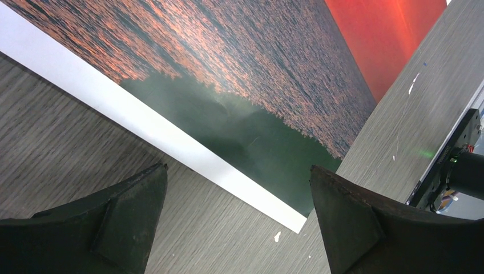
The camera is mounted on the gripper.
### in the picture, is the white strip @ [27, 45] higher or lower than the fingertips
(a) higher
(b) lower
a

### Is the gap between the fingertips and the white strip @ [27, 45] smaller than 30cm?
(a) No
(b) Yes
b

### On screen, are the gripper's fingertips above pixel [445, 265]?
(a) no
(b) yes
b

